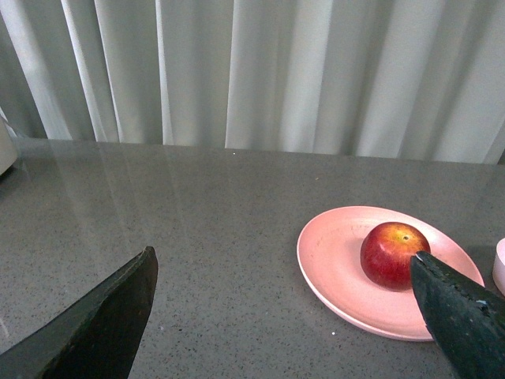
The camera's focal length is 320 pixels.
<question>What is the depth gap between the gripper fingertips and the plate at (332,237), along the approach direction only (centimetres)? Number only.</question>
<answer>29.4</answer>
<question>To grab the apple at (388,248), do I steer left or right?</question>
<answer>right</answer>
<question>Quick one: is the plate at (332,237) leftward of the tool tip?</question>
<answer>No</answer>
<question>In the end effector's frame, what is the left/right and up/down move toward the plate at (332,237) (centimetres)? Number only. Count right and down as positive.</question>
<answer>(11.1, 21.9)</answer>
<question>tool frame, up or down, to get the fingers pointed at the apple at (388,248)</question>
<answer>down</answer>
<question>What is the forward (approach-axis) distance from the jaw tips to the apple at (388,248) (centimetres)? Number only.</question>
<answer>20.4</answer>
